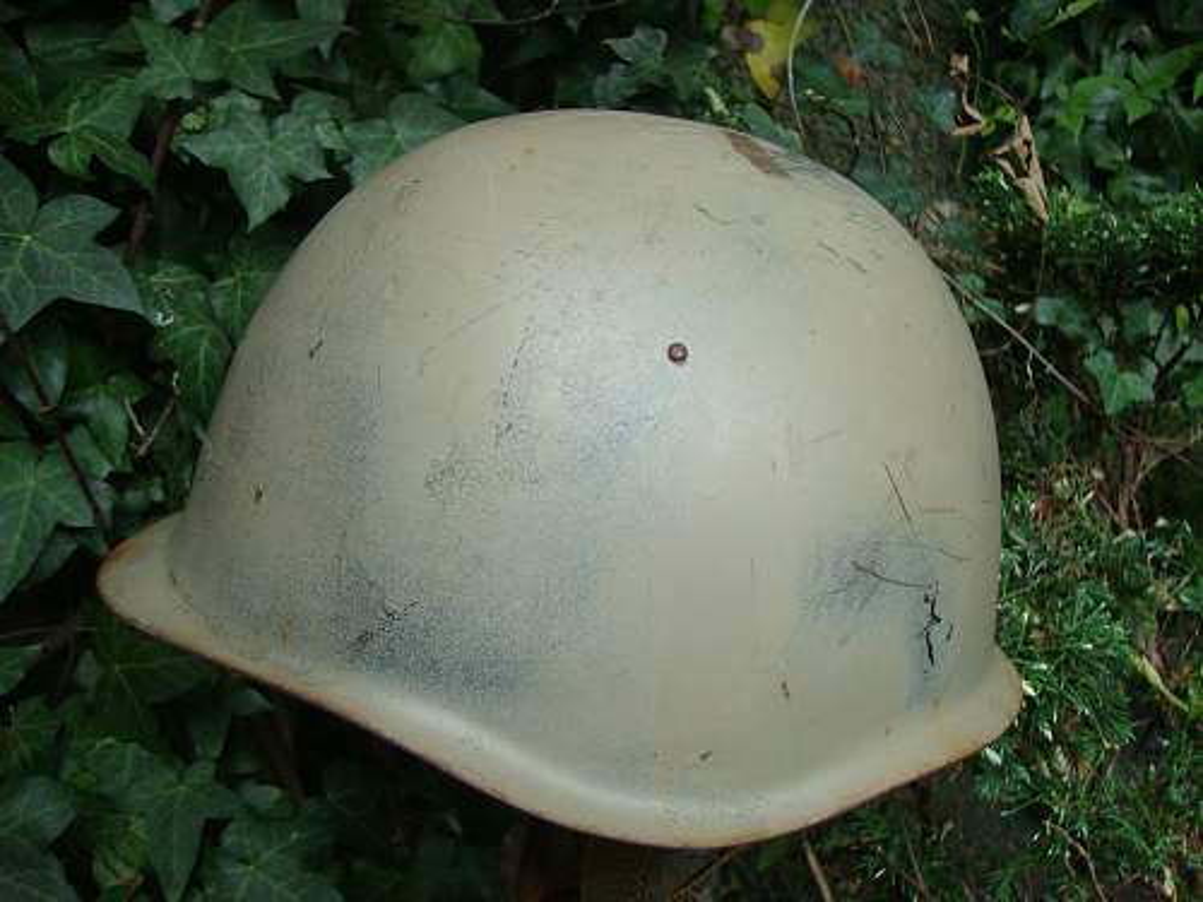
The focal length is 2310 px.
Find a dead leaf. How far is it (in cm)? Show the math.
Position in the image: (1023, 167)
Edge pixels: (1021, 114), (1043, 222)
Size in pixels = √((1043 − 1021)² + (222 − 114)²) = 110 px
Physical size ≈ 4.6 cm
Distance from the camera = focal length × physical size / size in pixels = 2310 × 4.6 / 110 = 96.6 cm
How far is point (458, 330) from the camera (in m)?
0.614
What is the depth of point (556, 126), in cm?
65.3
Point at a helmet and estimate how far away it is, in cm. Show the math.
Position in the image: (605, 487)
Edge pixels: (215, 414), (994, 552)
Size in pixels = √((994 − 215)² + (552 − 414)²) = 791 px
Physical size ≈ 21.1 cm
Distance from the camera = focal length × physical size / size in pixels = 2310 × 21.1 / 791 = 61.6 cm
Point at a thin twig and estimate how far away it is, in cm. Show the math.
Position in the image: (1021, 340)
Edge pixels: (944, 273), (1093, 407)
Size in pixels = √((1093 − 944)² + (407 − 273)²) = 200 px
Physical size ≈ 7.9 cm
Distance from the camera = focal length × physical size / size in pixels = 2310 × 7.9 / 200 = 91.2 cm
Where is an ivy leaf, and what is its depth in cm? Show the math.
Position in the image: (188, 335)
Edge pixels: (169, 265), (208, 417)
Size in pixels = √((208 − 169)² + (417 − 265)²) = 157 px
Physical size ≈ 5.2 cm
Distance from the camera = focal length × physical size / size in pixels = 2310 × 5.2 / 157 = 76.5 cm
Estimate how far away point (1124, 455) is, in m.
0.959
